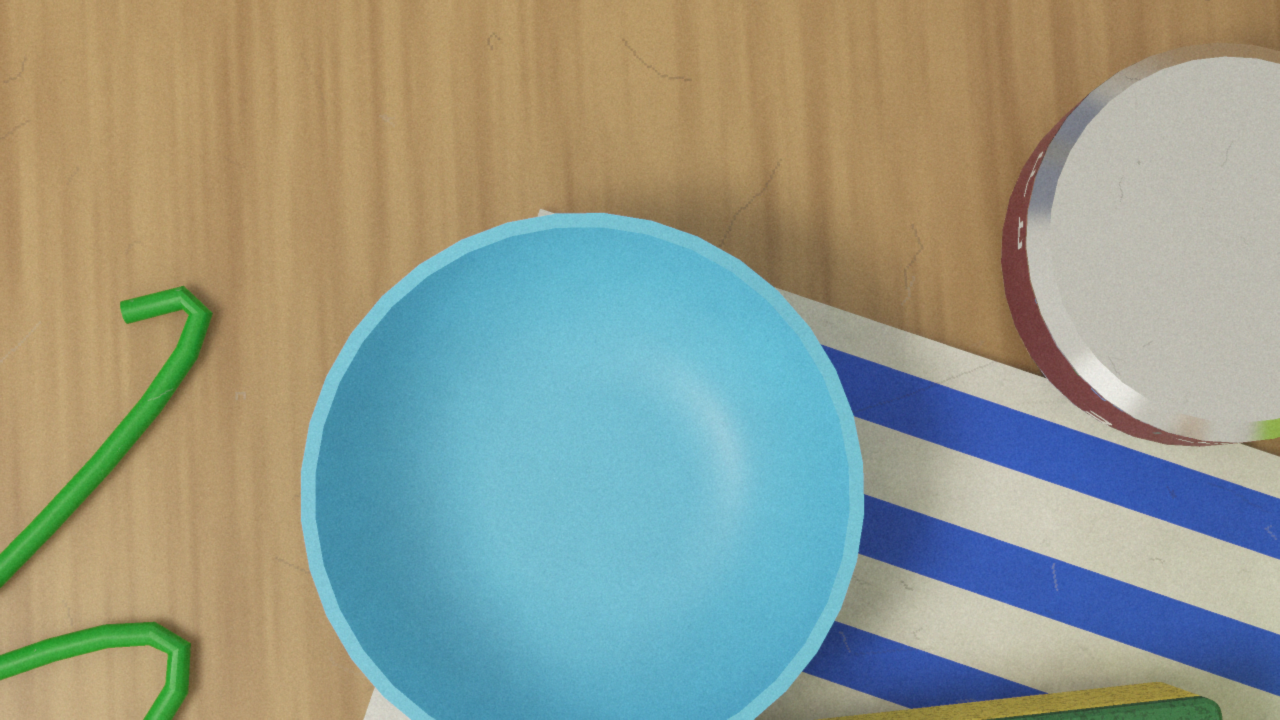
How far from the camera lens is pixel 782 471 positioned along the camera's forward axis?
393 millimetres

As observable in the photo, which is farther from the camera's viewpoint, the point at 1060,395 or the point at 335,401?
the point at 1060,395

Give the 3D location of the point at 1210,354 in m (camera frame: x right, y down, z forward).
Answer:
(0.118, -0.001, 0.372)

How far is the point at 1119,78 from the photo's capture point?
0.379m

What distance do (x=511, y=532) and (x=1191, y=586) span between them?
15.3 cm

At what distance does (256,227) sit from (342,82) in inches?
1.53

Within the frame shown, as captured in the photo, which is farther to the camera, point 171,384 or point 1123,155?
point 171,384

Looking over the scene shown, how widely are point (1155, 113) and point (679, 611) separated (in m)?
0.148

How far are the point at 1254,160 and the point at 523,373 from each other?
0.163 meters

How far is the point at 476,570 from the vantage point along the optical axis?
0.400 meters

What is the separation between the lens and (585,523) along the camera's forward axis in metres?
0.400

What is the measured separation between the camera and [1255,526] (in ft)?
1.327

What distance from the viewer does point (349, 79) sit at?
41.5 cm

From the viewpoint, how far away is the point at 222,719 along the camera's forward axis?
15.88 inches

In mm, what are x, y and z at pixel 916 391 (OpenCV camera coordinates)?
(63, 7, 407)

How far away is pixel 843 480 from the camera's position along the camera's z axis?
14.70 inches

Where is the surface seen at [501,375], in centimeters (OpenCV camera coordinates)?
(-3.1, 0.3, 40.2)

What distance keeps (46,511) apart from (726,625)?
0.505 feet

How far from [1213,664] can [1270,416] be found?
0.064 metres

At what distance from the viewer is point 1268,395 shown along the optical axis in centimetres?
37.2
